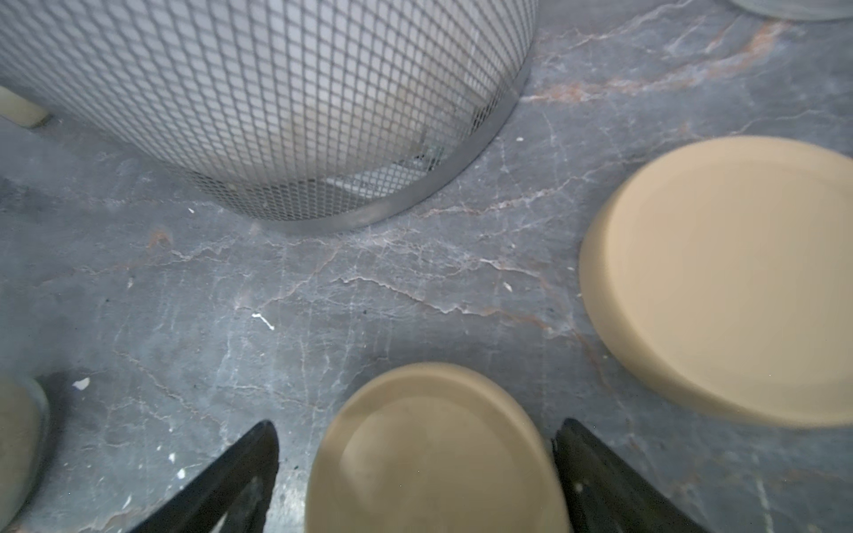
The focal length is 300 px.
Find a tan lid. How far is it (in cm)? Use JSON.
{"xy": [718, 247], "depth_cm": 9.1}
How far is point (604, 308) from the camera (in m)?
0.10
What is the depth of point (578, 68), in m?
0.14
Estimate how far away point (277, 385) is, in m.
0.14
